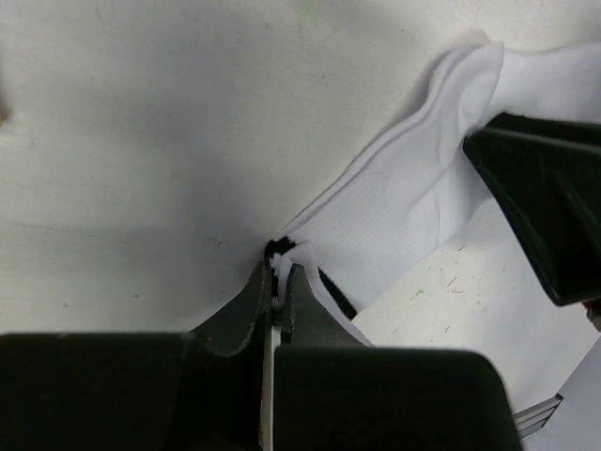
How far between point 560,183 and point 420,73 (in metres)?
0.07

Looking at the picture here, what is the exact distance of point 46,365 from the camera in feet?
0.11

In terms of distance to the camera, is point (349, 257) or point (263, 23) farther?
point (349, 257)

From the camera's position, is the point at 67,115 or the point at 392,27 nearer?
the point at 67,115

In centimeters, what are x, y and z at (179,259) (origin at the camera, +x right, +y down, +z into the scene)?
(-4.5, 1.2, 13.7)

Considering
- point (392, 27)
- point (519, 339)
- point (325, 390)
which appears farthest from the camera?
point (519, 339)

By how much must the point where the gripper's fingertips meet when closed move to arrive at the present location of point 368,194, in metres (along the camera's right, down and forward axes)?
(0.038, -0.033, 0.019)

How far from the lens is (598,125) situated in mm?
164

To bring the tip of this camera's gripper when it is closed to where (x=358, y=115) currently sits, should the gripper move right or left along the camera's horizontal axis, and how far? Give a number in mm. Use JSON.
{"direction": "right", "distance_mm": 29}

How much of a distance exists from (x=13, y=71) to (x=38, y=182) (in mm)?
29

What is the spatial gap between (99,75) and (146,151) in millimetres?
24

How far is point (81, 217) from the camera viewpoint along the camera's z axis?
0.11m

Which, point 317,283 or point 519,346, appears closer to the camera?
point 317,283

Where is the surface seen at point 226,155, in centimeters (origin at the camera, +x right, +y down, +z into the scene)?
(-2.5, -2.5, 12.7)

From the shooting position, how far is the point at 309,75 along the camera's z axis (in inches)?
5.05

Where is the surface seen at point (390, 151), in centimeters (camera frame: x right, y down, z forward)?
(4.0, -3.4, 16.2)

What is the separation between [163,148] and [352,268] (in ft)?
0.36

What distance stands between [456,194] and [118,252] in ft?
0.55

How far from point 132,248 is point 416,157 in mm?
127

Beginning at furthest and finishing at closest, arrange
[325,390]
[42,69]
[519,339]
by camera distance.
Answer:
[519,339]
[42,69]
[325,390]

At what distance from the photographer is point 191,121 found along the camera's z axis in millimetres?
116

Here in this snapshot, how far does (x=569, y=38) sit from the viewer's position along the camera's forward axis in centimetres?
19.0

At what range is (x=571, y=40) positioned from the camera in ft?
0.63

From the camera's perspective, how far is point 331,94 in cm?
13.6

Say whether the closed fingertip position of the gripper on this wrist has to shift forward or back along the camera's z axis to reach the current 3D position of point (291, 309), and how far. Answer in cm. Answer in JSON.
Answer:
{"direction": "back", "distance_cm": 5.4}

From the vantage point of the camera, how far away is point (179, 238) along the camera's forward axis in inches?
5.23

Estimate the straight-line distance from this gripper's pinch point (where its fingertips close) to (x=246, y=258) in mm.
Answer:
17
